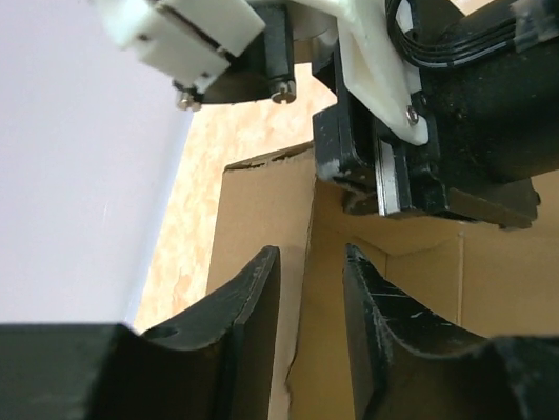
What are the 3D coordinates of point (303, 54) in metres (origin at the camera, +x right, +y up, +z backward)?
(0.006, 0.040, -0.105)

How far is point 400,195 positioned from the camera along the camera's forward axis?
0.108 meters

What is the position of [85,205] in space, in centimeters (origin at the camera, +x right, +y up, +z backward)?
(-23.3, 0.5, -51.0)

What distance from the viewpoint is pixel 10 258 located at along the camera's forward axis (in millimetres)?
463

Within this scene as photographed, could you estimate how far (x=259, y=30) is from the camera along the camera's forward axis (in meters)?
0.077

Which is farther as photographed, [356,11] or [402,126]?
[402,126]

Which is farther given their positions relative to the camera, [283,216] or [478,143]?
[283,216]

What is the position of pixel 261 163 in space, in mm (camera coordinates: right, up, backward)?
(-8, 21, -185)

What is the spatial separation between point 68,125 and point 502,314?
0.475 meters

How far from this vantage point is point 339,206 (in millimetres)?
224

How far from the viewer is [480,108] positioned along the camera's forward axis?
11.3 cm

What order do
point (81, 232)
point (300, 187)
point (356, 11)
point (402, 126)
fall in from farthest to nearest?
point (81, 232)
point (300, 187)
point (402, 126)
point (356, 11)

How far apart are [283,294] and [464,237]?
0.641 feet

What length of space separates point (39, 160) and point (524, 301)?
0.486 metres

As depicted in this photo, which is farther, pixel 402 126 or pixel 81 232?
pixel 81 232

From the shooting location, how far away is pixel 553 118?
0.340 ft

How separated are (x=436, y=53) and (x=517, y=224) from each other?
0.258ft

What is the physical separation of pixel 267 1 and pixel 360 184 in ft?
0.215

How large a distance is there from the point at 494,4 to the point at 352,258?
0.086 m

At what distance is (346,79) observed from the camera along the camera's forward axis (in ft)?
0.317

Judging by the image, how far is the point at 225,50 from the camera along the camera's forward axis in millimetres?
79

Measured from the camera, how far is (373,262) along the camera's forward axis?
0.307m

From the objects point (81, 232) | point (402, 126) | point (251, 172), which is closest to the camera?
point (402, 126)
